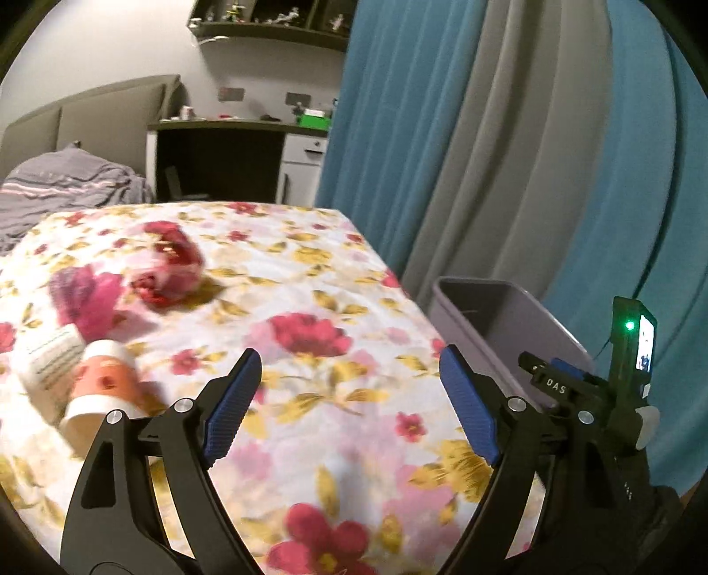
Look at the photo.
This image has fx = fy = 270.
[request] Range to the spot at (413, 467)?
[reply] roughly 17cm
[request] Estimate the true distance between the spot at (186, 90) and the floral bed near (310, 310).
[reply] roughly 184cm
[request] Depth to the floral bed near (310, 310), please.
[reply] roughly 31cm
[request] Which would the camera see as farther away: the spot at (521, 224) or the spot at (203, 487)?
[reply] the spot at (521, 224)
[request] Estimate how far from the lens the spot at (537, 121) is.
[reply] roughly 33cm
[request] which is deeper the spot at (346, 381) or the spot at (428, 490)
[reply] the spot at (346, 381)
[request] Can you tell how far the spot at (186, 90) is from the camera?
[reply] roughly 116cm
